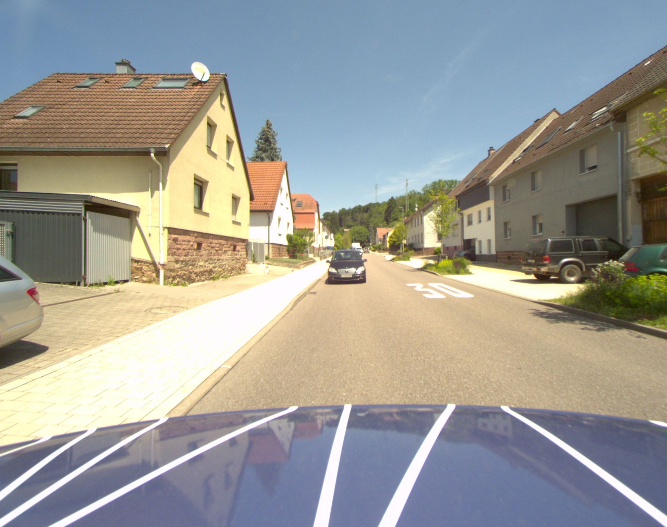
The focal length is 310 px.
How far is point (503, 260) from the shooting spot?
23.4 metres

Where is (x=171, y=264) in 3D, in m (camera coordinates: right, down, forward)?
(-5.50, 0.02, 10.78)

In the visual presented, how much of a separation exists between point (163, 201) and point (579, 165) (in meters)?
19.0

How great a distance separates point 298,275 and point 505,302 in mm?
12130

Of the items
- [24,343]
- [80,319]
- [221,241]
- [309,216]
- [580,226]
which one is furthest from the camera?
[309,216]

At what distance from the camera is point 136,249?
34.5 feet

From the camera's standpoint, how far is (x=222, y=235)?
14.6 m

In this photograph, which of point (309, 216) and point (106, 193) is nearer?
point (106, 193)

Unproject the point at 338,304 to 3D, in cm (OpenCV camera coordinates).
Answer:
(19, 127, 965)

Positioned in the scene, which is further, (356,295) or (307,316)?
(356,295)

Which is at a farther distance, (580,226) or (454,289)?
(580,226)

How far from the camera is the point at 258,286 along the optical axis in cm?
1304

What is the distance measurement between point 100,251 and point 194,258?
3.31 metres

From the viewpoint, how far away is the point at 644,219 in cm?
1216

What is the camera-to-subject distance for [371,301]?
32.0 ft

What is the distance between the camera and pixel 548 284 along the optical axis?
39.6 ft

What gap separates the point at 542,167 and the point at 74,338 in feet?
73.5

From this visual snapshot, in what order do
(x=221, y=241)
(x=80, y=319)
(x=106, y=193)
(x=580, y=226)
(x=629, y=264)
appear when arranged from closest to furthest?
1. (x=80, y=319)
2. (x=629, y=264)
3. (x=106, y=193)
4. (x=221, y=241)
5. (x=580, y=226)

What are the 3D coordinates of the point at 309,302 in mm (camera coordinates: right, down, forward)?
(-755, 1263, 10068)

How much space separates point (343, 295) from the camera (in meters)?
11.3

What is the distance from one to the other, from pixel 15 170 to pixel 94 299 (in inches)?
273

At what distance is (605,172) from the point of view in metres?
13.3

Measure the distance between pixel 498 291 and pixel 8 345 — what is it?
1212 cm
